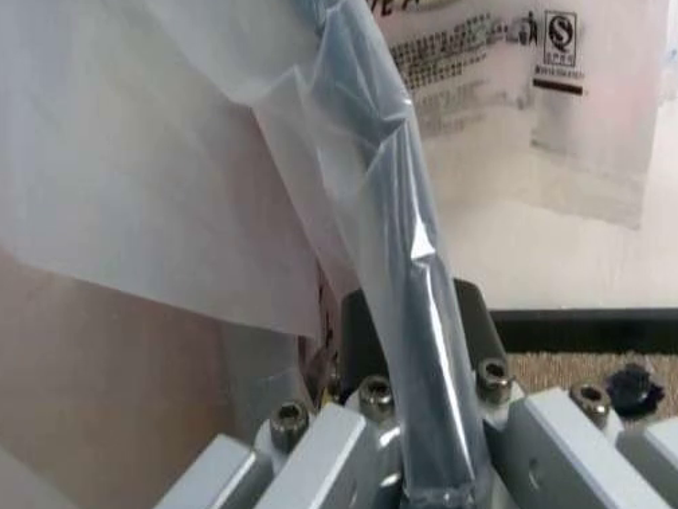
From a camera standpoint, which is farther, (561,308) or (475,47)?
(561,308)

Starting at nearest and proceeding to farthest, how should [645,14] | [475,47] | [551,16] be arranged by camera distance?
[645,14], [551,16], [475,47]

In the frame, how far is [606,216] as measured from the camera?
0.324m

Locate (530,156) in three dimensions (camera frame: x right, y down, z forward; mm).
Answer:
(155, -59, 347)

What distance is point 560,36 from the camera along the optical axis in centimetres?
28.0

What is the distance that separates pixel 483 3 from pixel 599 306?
0.876ft

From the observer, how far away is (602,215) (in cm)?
32.4

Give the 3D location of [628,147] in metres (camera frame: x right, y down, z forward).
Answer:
(0.190, -0.053, 0.278)

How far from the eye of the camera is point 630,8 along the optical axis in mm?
237

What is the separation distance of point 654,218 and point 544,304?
0.398 feet

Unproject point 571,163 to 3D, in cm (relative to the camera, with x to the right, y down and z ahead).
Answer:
(17.2, -5.1, 31.7)

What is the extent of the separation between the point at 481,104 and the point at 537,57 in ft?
0.197

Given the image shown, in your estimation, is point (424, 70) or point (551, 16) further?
point (424, 70)

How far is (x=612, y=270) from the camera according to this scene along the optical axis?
408 mm

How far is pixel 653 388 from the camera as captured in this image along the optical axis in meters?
0.417

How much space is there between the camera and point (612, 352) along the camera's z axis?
1.479 feet

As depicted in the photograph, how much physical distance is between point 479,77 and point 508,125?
38 millimetres

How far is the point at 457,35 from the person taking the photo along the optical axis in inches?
13.14

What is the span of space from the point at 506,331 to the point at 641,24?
29.7 centimetres

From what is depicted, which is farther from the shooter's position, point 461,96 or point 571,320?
point 571,320

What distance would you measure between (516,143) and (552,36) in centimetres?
7.8

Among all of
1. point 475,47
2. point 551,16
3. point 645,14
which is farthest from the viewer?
point 475,47

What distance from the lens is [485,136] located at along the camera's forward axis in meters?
0.369
